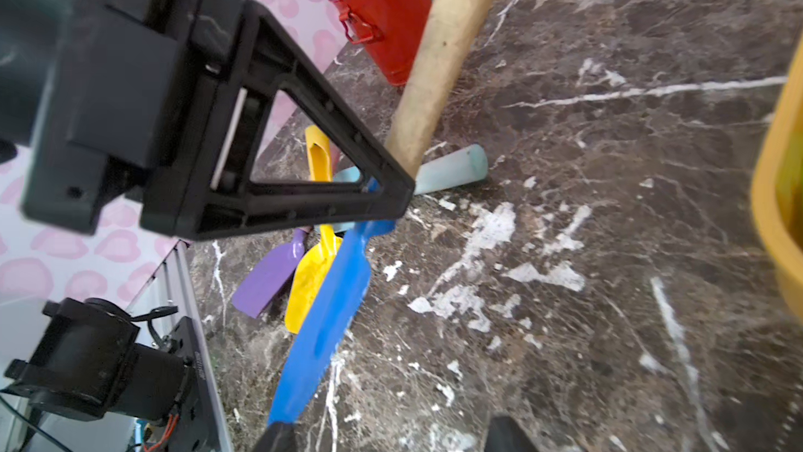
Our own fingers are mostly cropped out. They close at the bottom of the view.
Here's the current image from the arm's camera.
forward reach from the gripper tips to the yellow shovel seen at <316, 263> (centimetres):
25.4
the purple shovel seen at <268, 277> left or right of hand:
left
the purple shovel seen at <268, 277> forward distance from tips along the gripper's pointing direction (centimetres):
26.5
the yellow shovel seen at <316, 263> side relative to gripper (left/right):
left
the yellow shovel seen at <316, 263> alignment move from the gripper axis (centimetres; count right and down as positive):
[-6.9, 10.2]
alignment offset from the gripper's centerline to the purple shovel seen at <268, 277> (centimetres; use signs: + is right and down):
[-12.3, 12.4]
